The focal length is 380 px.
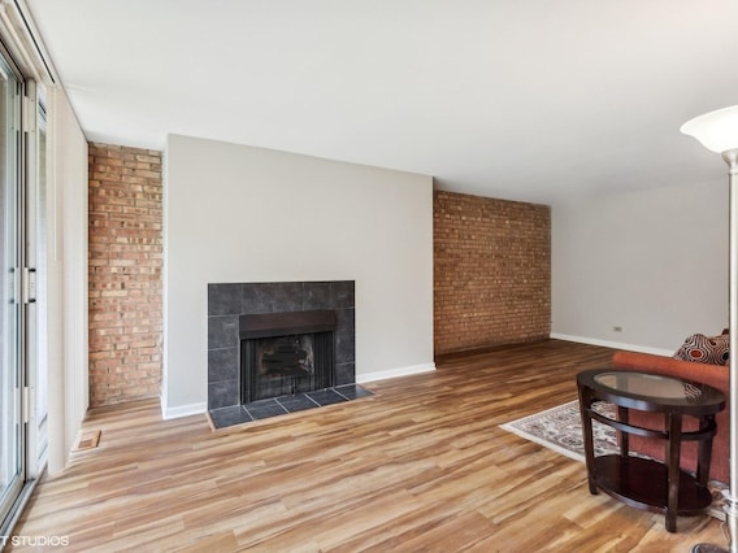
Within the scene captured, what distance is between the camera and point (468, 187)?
210 inches

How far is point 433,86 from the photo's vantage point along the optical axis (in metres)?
2.39

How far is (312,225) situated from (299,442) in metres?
2.06

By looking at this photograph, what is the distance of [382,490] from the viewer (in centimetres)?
216

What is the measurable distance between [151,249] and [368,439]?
2721mm

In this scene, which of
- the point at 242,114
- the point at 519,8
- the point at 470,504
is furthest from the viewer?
the point at 242,114

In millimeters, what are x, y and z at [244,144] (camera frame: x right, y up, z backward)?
(-1144, 1221, -3533)

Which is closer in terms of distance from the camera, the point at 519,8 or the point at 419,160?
the point at 519,8

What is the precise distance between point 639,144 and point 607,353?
330 cm

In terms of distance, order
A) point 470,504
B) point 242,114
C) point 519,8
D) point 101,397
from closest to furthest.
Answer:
point 519,8 < point 470,504 < point 242,114 < point 101,397

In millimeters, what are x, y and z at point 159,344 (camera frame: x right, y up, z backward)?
(-2051, -668, -3759)

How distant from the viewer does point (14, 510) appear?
196cm

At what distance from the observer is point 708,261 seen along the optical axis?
16.5ft

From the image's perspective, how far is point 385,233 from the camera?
4.36m

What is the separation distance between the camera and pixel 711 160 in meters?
3.95

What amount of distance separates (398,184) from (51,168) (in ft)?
10.2

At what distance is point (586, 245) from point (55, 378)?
697cm

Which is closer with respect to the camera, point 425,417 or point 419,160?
point 425,417

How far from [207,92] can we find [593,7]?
2.23m

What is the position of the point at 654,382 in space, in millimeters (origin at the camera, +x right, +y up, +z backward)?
(1566, -581, -2045)

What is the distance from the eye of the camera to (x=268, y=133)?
3.23 m

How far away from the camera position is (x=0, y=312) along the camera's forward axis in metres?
1.95

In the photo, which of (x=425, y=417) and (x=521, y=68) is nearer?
(x=521, y=68)
